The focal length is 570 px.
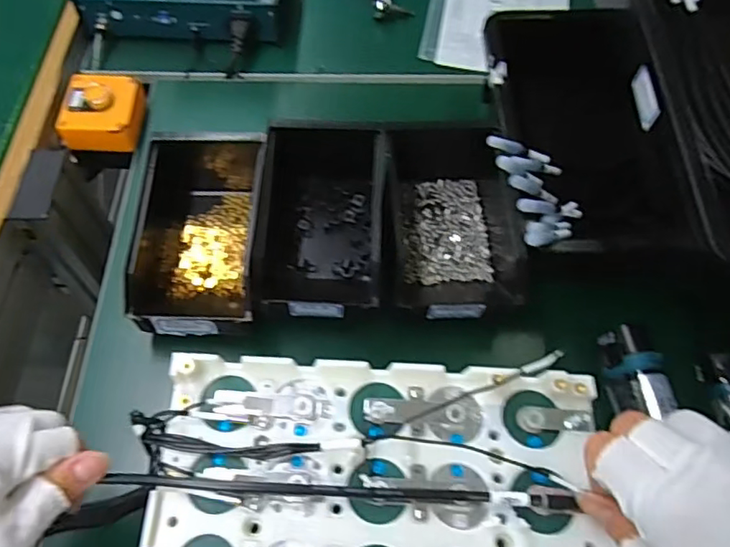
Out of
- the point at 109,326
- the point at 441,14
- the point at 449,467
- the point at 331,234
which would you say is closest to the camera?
the point at 449,467

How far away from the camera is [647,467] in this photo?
0.25m

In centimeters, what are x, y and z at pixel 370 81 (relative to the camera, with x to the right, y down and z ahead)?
(0.5, -21.0, 63.2)

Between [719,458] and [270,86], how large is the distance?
1.825ft

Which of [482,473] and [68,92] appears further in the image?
[68,92]

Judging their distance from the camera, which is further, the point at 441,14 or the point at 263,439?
the point at 441,14

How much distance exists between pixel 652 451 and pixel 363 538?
0.14 metres

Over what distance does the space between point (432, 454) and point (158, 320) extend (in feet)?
0.84

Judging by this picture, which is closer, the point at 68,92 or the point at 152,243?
the point at 152,243

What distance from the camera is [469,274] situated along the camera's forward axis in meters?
0.53

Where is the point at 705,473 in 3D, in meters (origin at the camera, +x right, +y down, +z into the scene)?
(0.134, 0.079, 0.240)

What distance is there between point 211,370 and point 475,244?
0.994 feet

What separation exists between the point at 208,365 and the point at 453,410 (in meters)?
0.14

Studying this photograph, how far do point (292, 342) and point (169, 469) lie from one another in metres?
0.21

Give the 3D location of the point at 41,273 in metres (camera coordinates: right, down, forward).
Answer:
(-0.340, 0.000, 0.575)

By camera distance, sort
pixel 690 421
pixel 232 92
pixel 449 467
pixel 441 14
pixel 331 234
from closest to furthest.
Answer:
pixel 690 421 < pixel 449 467 < pixel 331 234 < pixel 232 92 < pixel 441 14

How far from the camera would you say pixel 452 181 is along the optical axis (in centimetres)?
58.3

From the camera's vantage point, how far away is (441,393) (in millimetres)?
328

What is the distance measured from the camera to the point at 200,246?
53.1 centimetres

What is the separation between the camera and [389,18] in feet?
2.34

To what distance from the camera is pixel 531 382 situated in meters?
0.33

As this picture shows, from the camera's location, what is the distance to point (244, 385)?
32.3cm

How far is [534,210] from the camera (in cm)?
47.0
